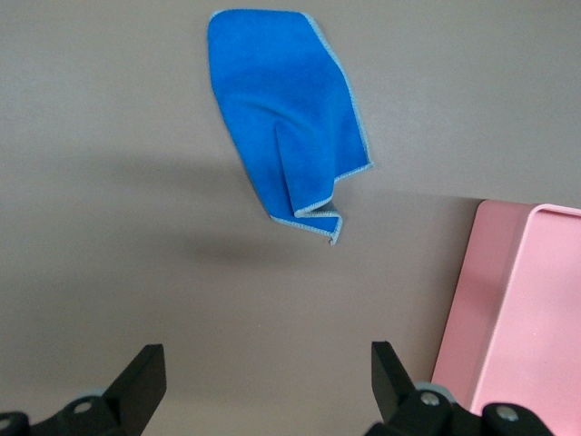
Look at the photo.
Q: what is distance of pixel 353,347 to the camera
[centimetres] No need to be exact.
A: 44 centimetres
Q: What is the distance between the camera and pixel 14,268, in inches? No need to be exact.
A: 16 inches
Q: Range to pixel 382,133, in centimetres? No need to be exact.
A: 39 centimetres
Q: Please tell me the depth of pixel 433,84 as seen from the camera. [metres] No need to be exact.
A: 0.38 metres
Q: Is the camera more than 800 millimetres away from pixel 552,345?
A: no
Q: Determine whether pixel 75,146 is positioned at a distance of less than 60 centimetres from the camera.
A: yes
